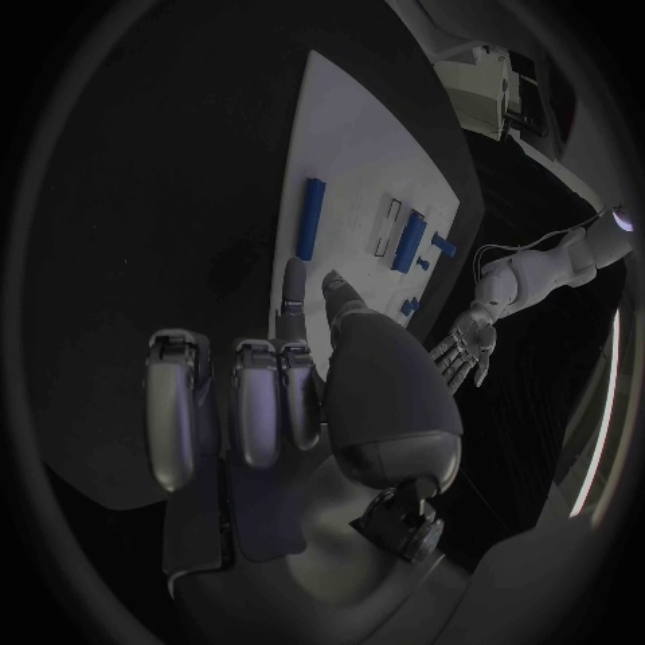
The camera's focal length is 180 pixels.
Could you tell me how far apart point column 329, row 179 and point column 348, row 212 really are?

3.6 centimetres

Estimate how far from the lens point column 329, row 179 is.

13.2 centimetres

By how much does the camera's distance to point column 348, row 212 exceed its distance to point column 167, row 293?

5.5 centimetres

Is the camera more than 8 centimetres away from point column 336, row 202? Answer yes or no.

yes

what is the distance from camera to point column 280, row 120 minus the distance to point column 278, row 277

-6.3 centimetres

